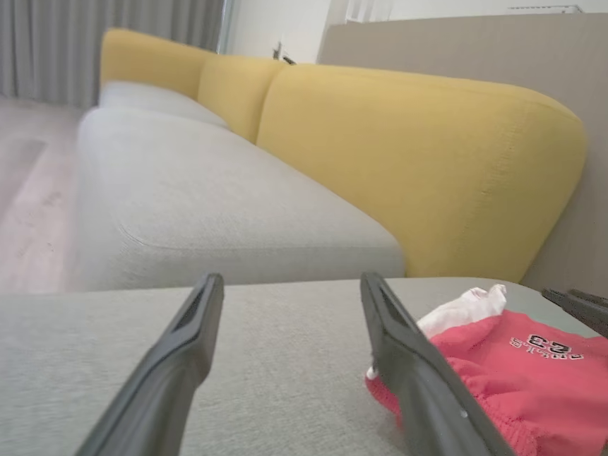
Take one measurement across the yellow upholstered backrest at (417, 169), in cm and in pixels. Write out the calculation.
Actual size ≈ 44.9 cm
Edges: (406, 267), (429, 76)
Size in the image = √((429 - 406)² + (267 - 76)²) = 192 px
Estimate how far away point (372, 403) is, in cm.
22.1
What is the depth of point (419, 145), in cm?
74.4
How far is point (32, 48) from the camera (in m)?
2.595
